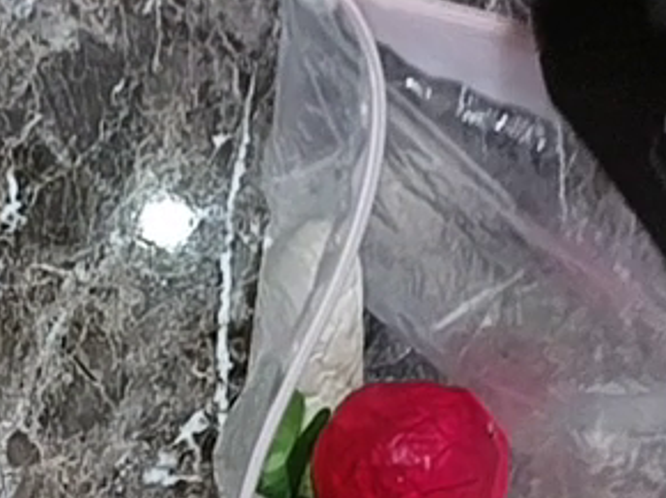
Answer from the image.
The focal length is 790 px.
Question: Which object lies further away from the lens, the spot at pixel column 400, row 109 or the spot at pixel column 44, row 347? Use a full sentence.
Answer: Of the spot at pixel column 400, row 109 and the spot at pixel column 44, row 347, the one with the larger depth is the spot at pixel column 44, row 347.

Question: Which has the lower depth value, the spot at pixel column 12, row 24 or the spot at pixel column 12, row 421? Use a full sentence.
Answer: Between the spot at pixel column 12, row 24 and the spot at pixel column 12, row 421, the one closer to the camera is the spot at pixel column 12, row 421.

Question: How far does the spot at pixel column 106, row 244 lie from the point of view of this shot? Use m. Use a full sentence.
Answer: The spot at pixel column 106, row 244 is at a depth of 0.374 meters.

Question: Between the spot at pixel column 83, row 432 and the spot at pixel column 212, row 168, which is nearer the lens? Use a full sentence.
Answer: The nearer to the camera, of the spot at pixel column 212, row 168 and the spot at pixel column 83, row 432, is the spot at pixel column 83, row 432.

Question: In three-dimensional space, how far apart are the spot at pixel column 83, row 432 and the spot at pixel column 12, row 24? Use m. Use a full sentence.
Answer: The distance separating the spot at pixel column 83, row 432 and the spot at pixel column 12, row 24 is roughly 0.218 meters.

